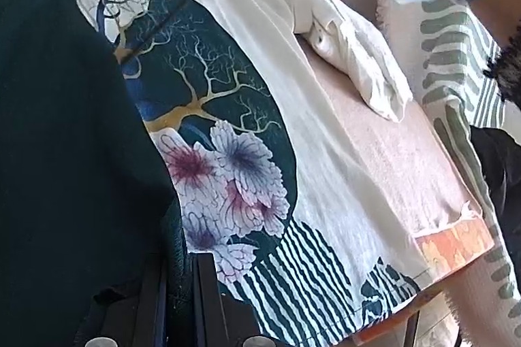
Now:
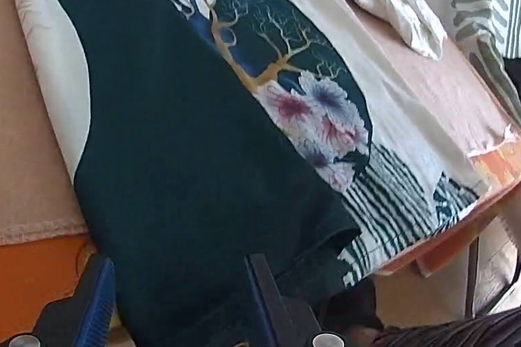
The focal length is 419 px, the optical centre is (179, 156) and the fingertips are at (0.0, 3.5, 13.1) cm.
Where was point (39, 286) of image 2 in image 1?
out of view
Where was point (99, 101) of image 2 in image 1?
out of view
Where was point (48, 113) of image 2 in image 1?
out of view
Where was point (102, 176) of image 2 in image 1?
out of view
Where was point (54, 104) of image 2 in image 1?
out of view
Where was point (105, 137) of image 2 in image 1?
out of view
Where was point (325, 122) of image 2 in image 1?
[230, 189]
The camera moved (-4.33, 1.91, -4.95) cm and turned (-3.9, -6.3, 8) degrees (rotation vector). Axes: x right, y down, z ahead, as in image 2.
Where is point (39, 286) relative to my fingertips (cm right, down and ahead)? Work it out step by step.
Same point in image 1: out of view, so can't triangulate
Estimated depth ≈ 14.0 cm
Right of the camera ≈ -5.0 cm
Down from the camera ≈ 4.7 cm
Offset = (right, down, depth) − fingertips = (-5.0, 4.7, 14.0) − (0.0, 3.5, 13.1) = (-5.0, 1.2, 0.9) cm
Between the fingers? no
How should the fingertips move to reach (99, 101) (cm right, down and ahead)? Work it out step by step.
Same point in image 1: out of view, so can't triangulate
Estimated depth ≈ 19.2 cm
Right of the camera = (x − centre x) × depth / focal length = (99 − 179) × 19.2 / 419 = -3.7 cm
Down from the camera = (y − centre y) × depth / focal length = (101 − 156) × 19.2 / 419 = -2.5 cm
Offset = (right, down, depth) − fingertips = (-3.7, -2.5, 19.2) − (0.0, 3.5, 13.1) = (-3.7, -6.0, 6.1) cm
Between the fingers? no
